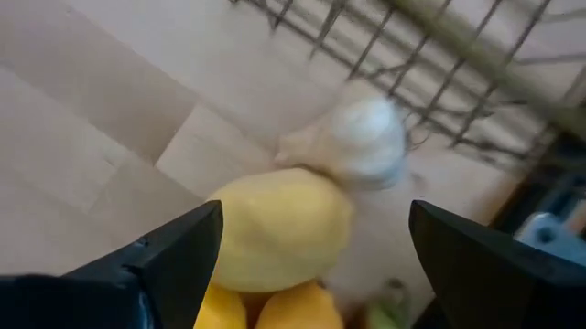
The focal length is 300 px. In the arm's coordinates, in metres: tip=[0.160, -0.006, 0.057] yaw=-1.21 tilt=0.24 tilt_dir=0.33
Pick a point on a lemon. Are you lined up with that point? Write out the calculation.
Lemon: pixel (285, 229)
Going straight down, the gripper lands at: (318, 208)
Offset right in the image: about -0.014 m
Offset up in the image: about -0.008 m
Image right, in the arm's axes = (cos(yaw), sin(yaw)) = (cos(-1.21), sin(-1.21)) = (0.353, -0.936)
Image up, in the arm's axes = (-sin(yaw), cos(yaw)) = (0.936, 0.353)
Move = offset right * image right + offset up * image up = -0.014 * (0.353, -0.936) + (-0.008) * (0.936, 0.353) = (-0.012, 0.010) m
Target = tip + move = (0.160, -0.006) + (-0.012, 0.010) = (0.148, 0.004) m
Distance to move = sqrt((-0.012)^2 + 0.010^2) = 0.016 m
Lined up (within 0.02 m)? 0.016 < 0.02, so yes
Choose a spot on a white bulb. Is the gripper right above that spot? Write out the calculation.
White bulb: pixel (366, 141)
Going straight down, the gripper lands at: (318, 208)
Offset right in the image: about 0.022 m
Offset up in the image: about 0.027 m
Image right, in the arm's axes = (cos(yaw), sin(yaw)) = (cos(-1.21), sin(-1.21)) = (0.353, -0.936)
Image up, in the arm's axes = (-sin(yaw), cos(yaw)) = (0.936, 0.353)
Move = offset right * image right + offset up * image up = 0.022 * (0.353, -0.936) + 0.027 * (0.936, 0.353) = (0.033, -0.011) m
Target = tip + move = (0.160, -0.006) + (0.033, -0.011) = (0.193, -0.017) m
Distance to move = sqrt(0.033^2 + (-0.011)^2) = 0.035 m
Lined up (within 0.02 m)? 0.035 >= 0.02, so no
